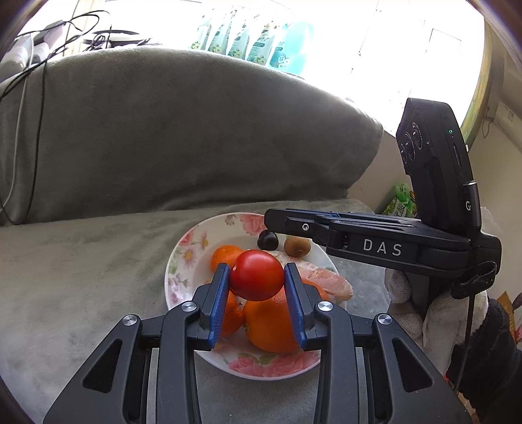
Which side of the grey plush sofa seat @ (155, 142) is the midpoint between the grey plush sofa seat @ (155, 142) and the tomato @ (256, 277), left or right?
(A) left
(B) right
B
From the viewpoint of someone standing in front of the camera but facing toward the lens, on which side, right or left, does the green packet @ (403, 205) sit relative to the tomato @ (256, 277)?
(A) right
(B) left
B
If a robot sorting these two by position mixed up its rule and ordered them right-to-left instead of left-to-right, which comes first, the grey plush sofa seat @ (155, 142) or the green packet @ (403, 205)?
(A) the grey plush sofa seat
(B) the green packet
B
